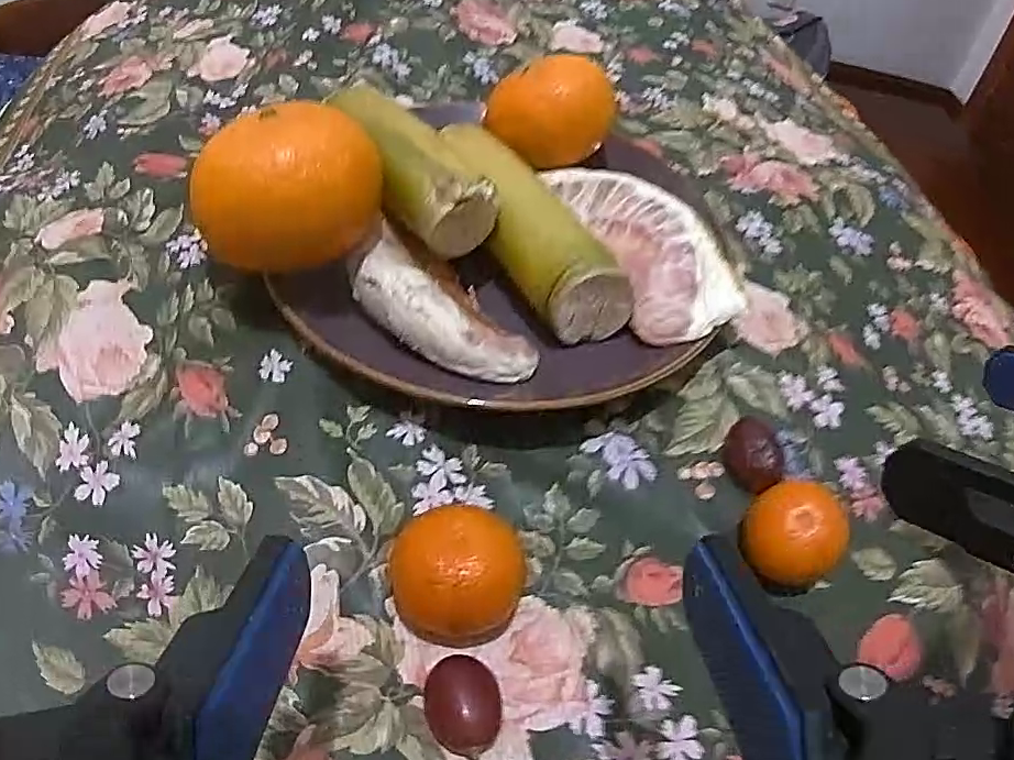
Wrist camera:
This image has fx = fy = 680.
Hey, how wide's the small orange at <458, 570> in inches?
Answer: Approximately 1.4 inches
Order the small orange at <458, 570> and the brown plate at <574, 376> by distance to the camera: which is closest?
Answer: The small orange
